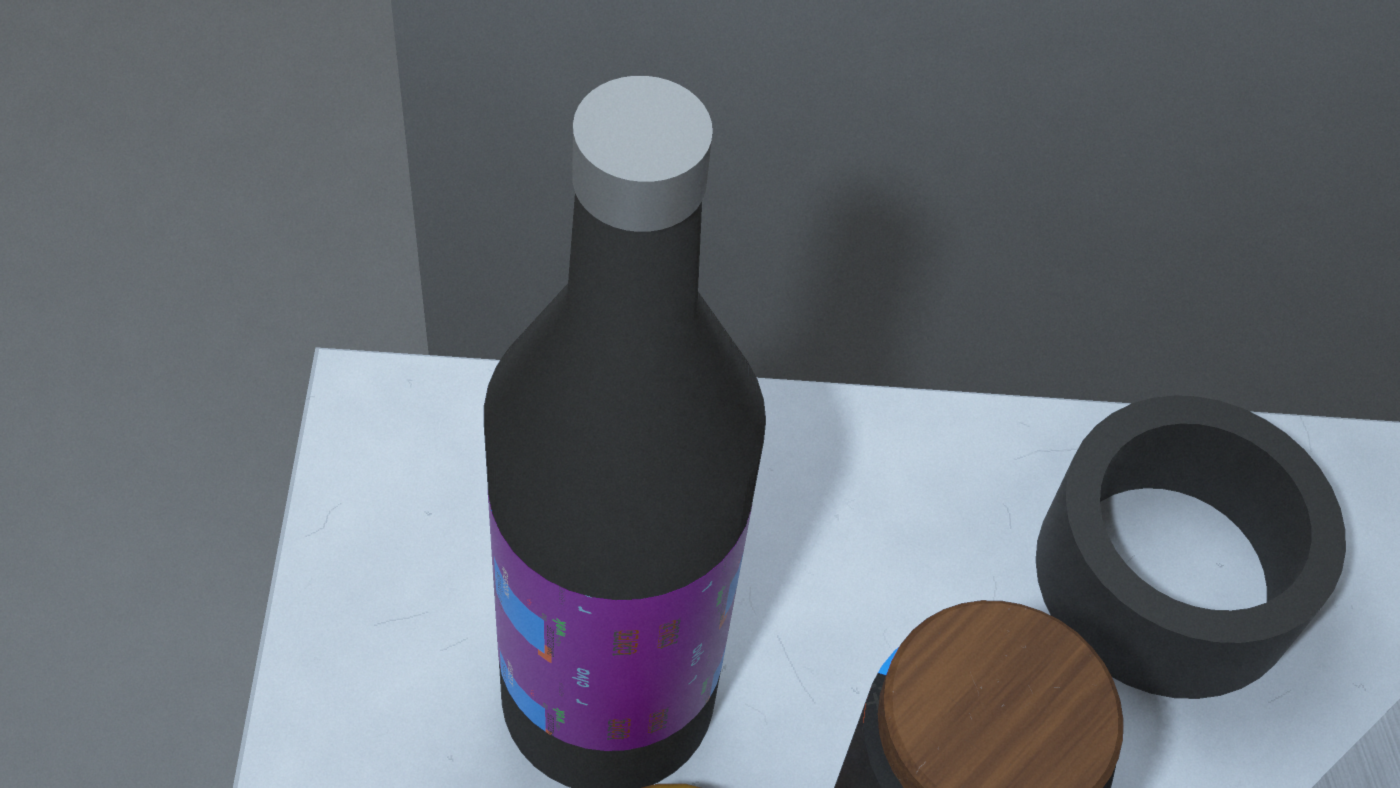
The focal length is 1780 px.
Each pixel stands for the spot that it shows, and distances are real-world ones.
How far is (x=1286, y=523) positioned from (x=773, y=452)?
7.59 inches

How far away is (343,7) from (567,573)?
5.445 ft

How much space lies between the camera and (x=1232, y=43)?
91.3cm

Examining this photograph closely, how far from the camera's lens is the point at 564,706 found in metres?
0.558

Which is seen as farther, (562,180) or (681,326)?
(562,180)

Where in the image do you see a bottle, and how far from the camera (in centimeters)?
(622, 463), 44.6 centimeters

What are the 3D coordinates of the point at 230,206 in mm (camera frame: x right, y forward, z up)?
(-490, 1860, 196)

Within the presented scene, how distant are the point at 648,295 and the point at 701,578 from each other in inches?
4.47

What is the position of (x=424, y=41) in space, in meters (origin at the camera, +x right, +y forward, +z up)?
(-0.144, 0.934, 0.185)

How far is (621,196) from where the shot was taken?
1.247ft

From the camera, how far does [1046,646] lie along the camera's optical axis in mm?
494

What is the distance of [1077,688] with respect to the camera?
487mm

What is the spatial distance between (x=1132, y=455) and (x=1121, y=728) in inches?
7.95

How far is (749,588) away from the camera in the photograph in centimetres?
66.1

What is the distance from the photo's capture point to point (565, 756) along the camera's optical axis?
1.943 ft

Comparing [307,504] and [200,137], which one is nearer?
[307,504]

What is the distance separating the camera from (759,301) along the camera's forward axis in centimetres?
111.6
